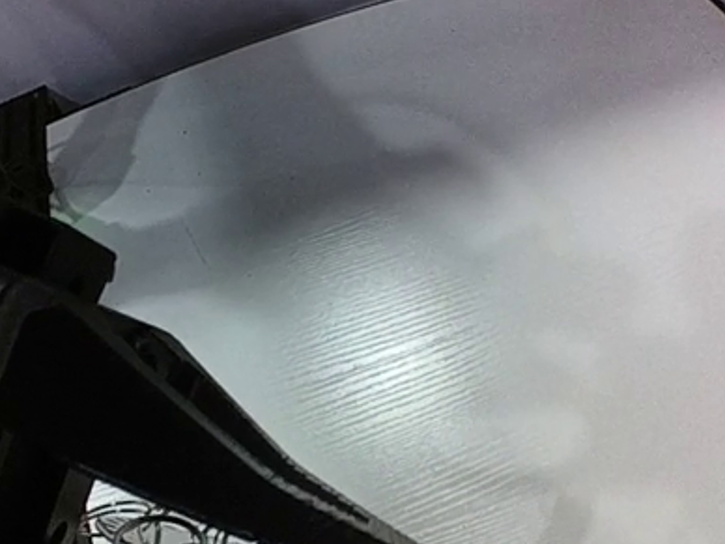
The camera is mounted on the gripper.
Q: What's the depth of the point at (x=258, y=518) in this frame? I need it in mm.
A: 90 mm
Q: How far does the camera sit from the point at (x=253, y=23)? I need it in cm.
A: 65.2 cm
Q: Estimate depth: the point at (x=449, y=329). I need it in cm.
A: 42.1 cm
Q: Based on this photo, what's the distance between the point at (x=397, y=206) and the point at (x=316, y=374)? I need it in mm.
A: 144 mm
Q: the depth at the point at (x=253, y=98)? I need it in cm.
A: 55.8 cm
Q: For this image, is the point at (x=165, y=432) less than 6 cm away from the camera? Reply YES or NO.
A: NO
